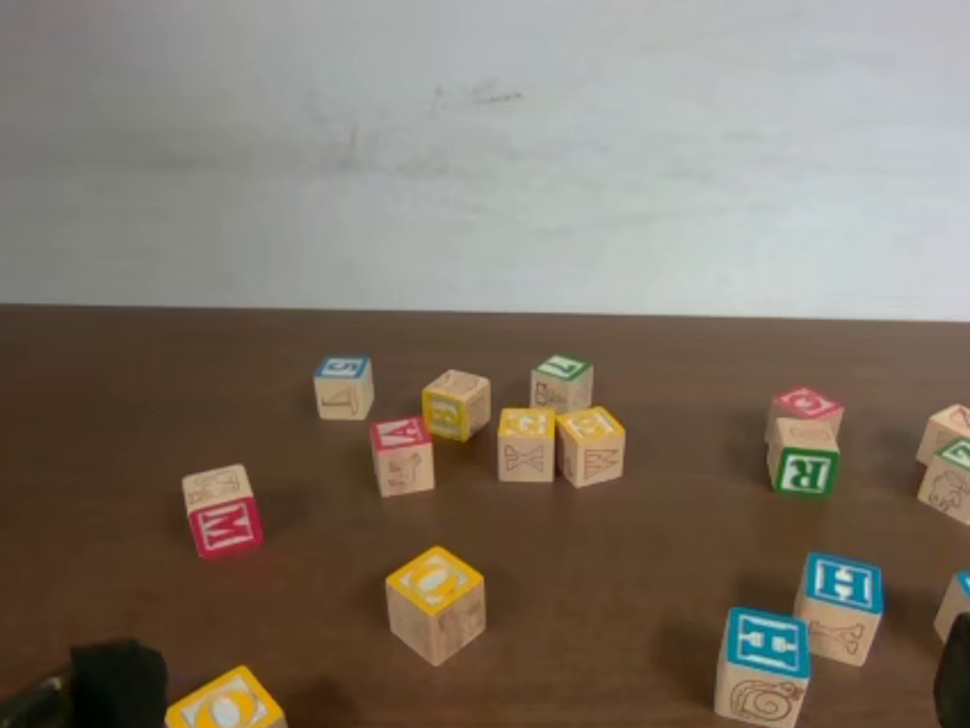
The gap between the jaw tips and the cube at pixel (763, 674) is about 20 cm.
Measured against the claw, the block at pixel (224, 722) lies left.
In this image, the depth of the block at pixel (224, 722) is roughly 25 cm.
